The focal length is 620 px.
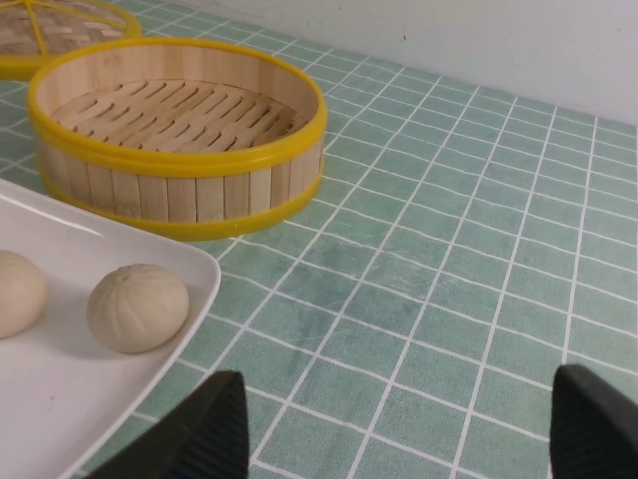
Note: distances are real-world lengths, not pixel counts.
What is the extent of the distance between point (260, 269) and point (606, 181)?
1.200ft

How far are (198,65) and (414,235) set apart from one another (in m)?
0.265

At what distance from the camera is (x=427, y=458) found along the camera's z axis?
32.2 cm

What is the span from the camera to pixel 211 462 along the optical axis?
97 mm

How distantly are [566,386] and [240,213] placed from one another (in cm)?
36.7

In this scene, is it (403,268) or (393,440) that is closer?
(393,440)

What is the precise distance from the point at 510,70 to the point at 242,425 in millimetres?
719

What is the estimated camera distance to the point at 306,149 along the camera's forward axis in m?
0.472

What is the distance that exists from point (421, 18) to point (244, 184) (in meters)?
0.432

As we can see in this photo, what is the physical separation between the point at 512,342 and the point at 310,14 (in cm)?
57.0

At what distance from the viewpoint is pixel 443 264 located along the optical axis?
1.514 ft

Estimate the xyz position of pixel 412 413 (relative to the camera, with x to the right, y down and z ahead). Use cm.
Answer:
(5.3, 9.8, 34.7)

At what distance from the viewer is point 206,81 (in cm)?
60.1

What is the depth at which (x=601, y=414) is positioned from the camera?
91 millimetres

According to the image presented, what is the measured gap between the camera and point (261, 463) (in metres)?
0.314

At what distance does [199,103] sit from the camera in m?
0.574

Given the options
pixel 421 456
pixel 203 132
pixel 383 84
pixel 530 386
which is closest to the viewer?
pixel 421 456

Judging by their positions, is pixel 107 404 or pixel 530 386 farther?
pixel 530 386

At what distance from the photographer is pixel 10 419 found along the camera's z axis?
12.65 inches

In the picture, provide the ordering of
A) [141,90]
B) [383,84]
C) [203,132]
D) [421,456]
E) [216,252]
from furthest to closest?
1. [383,84]
2. [141,90]
3. [203,132]
4. [216,252]
5. [421,456]

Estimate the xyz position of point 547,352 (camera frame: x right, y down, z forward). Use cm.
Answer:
(14.8, 7.3, 39.4)

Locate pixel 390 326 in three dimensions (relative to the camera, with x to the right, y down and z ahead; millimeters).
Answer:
(46, 57, 401)
